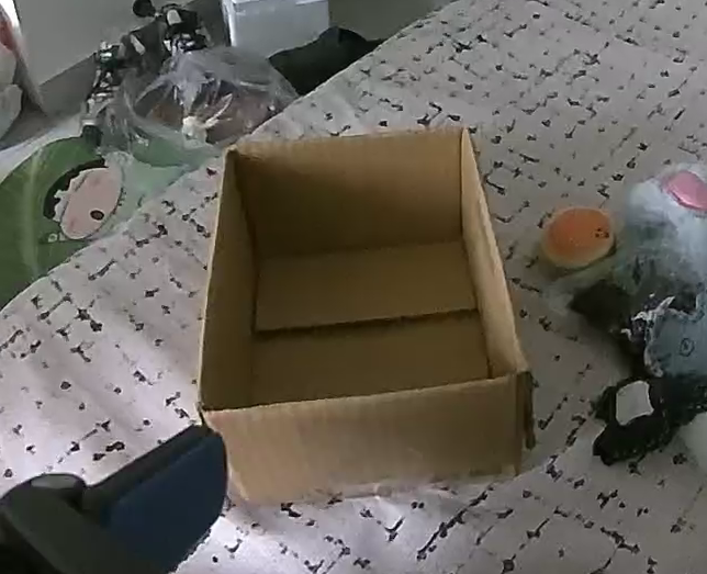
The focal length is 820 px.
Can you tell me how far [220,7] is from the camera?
5.122 feet

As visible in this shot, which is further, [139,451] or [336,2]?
[336,2]

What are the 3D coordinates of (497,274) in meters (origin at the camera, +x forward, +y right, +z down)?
(0.415, 0.074, -0.006)

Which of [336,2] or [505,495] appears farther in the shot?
[336,2]

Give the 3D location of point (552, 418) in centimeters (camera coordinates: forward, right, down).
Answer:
(45.2, 11.2, 7.6)

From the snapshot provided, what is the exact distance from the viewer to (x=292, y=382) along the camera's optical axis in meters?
0.485

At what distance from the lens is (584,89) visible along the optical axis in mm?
654

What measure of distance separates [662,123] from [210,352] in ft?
1.374

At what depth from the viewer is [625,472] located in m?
0.414

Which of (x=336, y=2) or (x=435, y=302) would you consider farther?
(x=336, y=2)

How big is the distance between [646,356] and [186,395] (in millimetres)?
270

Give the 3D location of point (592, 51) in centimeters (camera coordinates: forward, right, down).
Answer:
(68.9, 21.1, -21.2)

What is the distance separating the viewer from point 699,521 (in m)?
0.382

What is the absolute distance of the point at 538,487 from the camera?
42.2 centimetres

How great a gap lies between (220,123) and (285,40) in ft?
0.823

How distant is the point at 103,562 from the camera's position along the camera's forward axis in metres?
0.080

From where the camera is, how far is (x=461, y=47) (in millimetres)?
705

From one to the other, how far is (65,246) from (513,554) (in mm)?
1012

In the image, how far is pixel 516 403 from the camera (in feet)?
1.214

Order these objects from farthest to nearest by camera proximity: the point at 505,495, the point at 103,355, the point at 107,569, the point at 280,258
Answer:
the point at 280,258
the point at 103,355
the point at 505,495
the point at 107,569

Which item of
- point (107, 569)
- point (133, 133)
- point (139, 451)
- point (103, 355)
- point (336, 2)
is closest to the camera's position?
point (107, 569)

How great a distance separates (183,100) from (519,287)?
0.993 meters

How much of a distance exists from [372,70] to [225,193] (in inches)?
10.53
